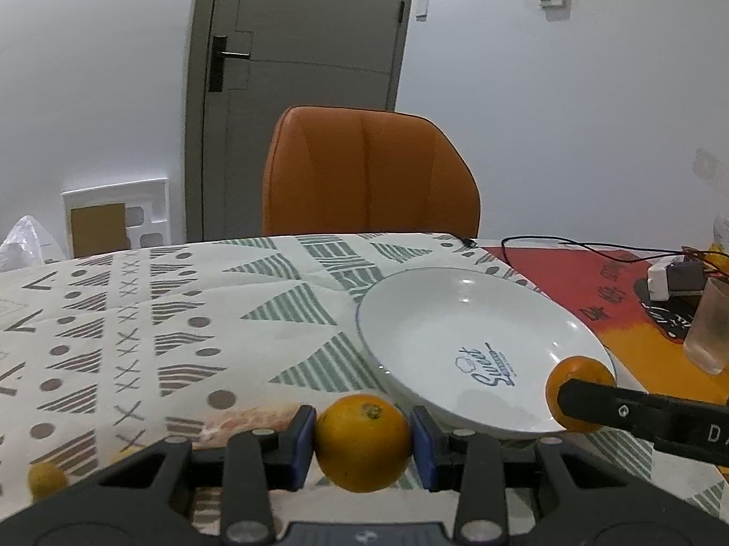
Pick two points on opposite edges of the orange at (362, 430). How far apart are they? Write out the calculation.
Physical size ≈ 3.4 cm
Endpoints: (362, 394), (362, 492)
Size in the image = 492 - 394 = 98 px
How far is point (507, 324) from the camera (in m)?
0.352
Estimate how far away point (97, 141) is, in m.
1.176
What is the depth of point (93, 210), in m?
1.259
